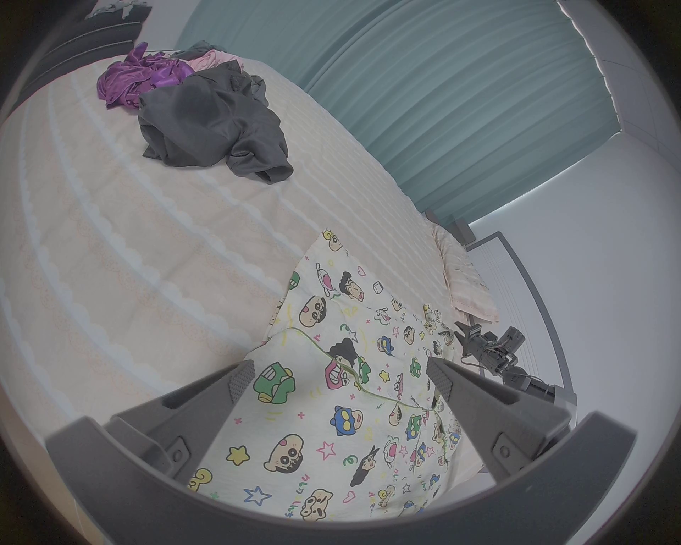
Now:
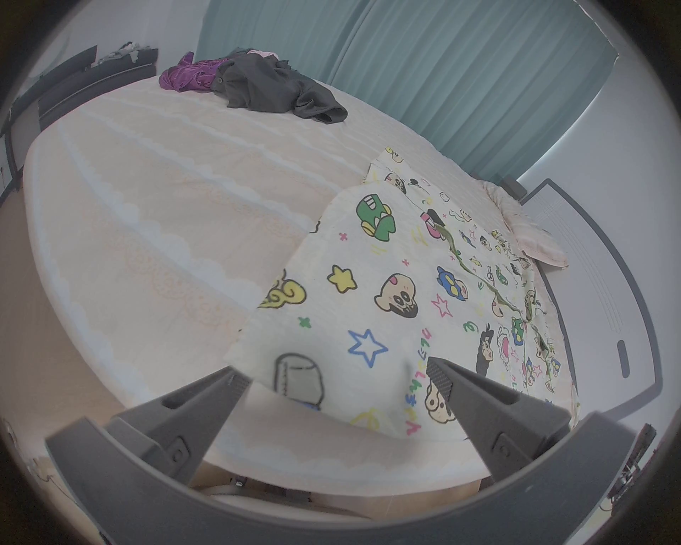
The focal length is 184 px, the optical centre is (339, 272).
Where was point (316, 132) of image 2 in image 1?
[241, 213]
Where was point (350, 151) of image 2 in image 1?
[276, 246]
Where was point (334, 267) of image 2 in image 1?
[231, 448]
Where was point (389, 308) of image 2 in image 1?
[275, 469]
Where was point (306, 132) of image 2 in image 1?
[226, 216]
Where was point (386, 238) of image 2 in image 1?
[284, 400]
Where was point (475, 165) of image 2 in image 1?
[433, 202]
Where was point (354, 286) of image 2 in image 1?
[248, 458]
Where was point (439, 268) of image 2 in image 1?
[337, 407]
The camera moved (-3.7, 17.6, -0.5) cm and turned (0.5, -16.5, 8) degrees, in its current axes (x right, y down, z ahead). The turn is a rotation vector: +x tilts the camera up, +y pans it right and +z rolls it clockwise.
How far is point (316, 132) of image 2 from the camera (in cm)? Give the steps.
Same point in image 1: (241, 213)
Lens distortion: too large to triangulate
Depth by eye ≈ 27.2 cm
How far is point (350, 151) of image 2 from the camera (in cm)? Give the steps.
Same point in image 1: (276, 246)
Lens distortion: too large to triangulate
Depth by eye ≈ 27.6 cm
